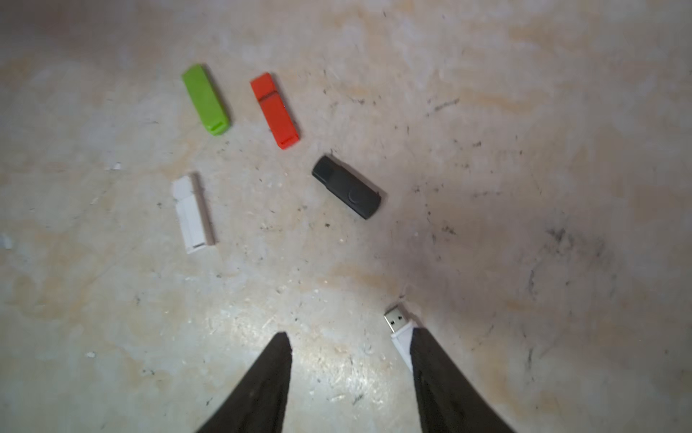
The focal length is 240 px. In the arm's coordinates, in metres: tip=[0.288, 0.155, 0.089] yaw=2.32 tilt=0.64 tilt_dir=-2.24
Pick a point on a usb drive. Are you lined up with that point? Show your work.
Usb drive: at (398, 325)
Where the gripper would land if lowered vertically: (362, 310)
Error right in the picture ≈ 0.025 m
Error up in the picture ≈ -0.007 m
Picture right, in the arm's axes = (cos(yaw), sin(yaw)) = (cos(2.32), sin(2.32)) = (-0.681, 0.732)
Picture up, in the arm's axes = (-sin(yaw), cos(yaw)) = (-0.732, -0.681)
Move = error right × picture right + error up × picture up = 0.025 × (-0.681, 0.732) + (-0.007) × (-0.732, -0.681) = (-0.012, 0.023) m
Goal = tip + move = (0.288, 0.155) + (-0.012, 0.023) = (0.276, 0.178) m
Distance to move = √((-0.012)² + 0.023²) = 0.026 m
Lined up (within 0.02 m)? 0.026 ≥ 0.02, so no
